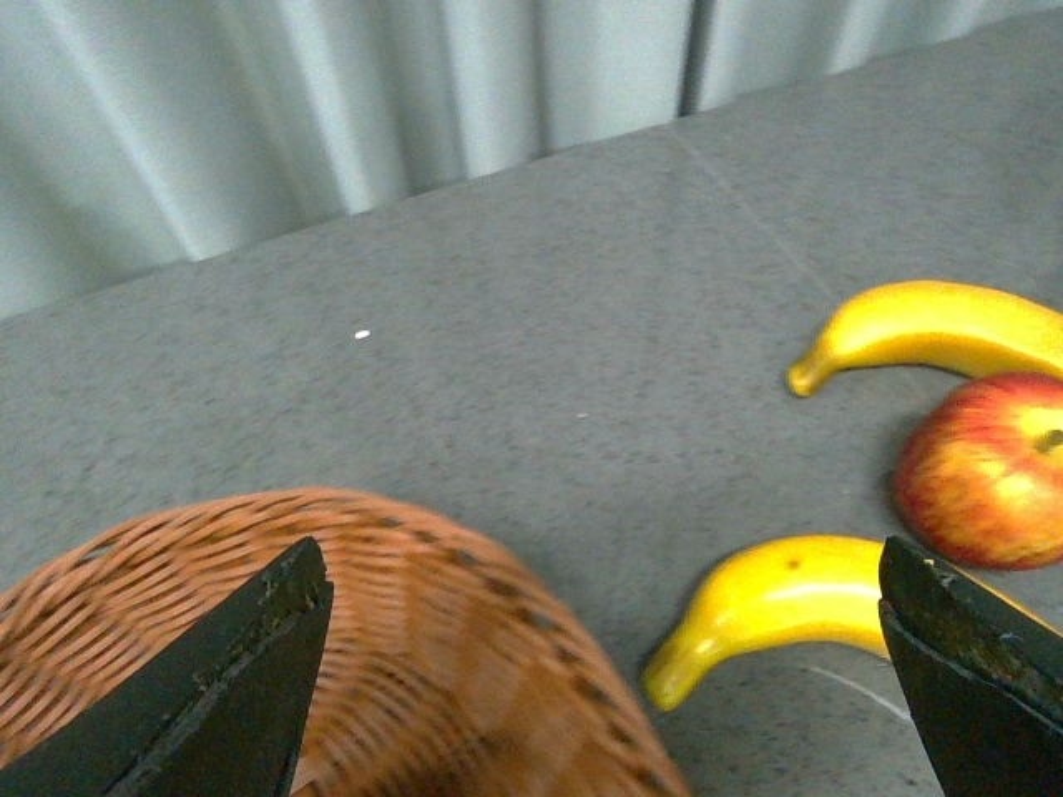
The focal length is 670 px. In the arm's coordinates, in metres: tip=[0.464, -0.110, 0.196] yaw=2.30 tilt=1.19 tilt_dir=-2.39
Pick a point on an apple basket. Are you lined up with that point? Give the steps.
Apple basket: pixel (462, 684)
Spot straight below the gripper: (581, 720)
Error right in the picture ≈ -0.040 m
Error up in the picture ≈ 0.021 m
Picture right, in the arm's axes = (cos(yaw), sin(yaw)) = (cos(2.30), sin(2.30)) = (-0.666, 0.746)
Picture up, in the arm's axes = (-sin(yaw), cos(yaw)) = (-0.746, -0.666)
Move = error right × picture right + error up × picture up = -0.040 × (-0.666, 0.746) + 0.021 × (-0.746, -0.666) = (0.011, -0.044) m
Target = tip + move = (0.464, -0.110) + (0.011, -0.044) = (0.475, -0.154) m
Length of the move = √(0.011² + (-0.044)²) = 0.045 m
Lined up (within 0.02 m)? 0.045 ≥ 0.02, so no
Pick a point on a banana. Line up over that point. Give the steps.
Banana: pixel (972, 331)
Spot straight below the gripper: (581, 720)
Error right in the picture ≈ 0.189 m
Error up in the picture ≈ 0.173 m
Picture right, in the arm's axes = (cos(yaw), sin(yaw)) = (cos(2.30), sin(2.30)) = (-0.666, 0.746)
Picture up, in the arm's axes = (-sin(yaw), cos(yaw)) = (-0.746, -0.666)
Move = error right × picture right + error up × picture up = 0.189 × (-0.666, 0.746) + 0.173 × (-0.746, -0.666) = (-0.255, 0.026) m
Target = tip + move = (0.464, -0.110) + (-0.255, 0.026) = (0.209, -0.084) m
Length of the move = √((-0.255)² + 0.026²) = 0.256 m
Lined up before the move (within 0.02 m)? 0.256 ≥ 0.02, so no
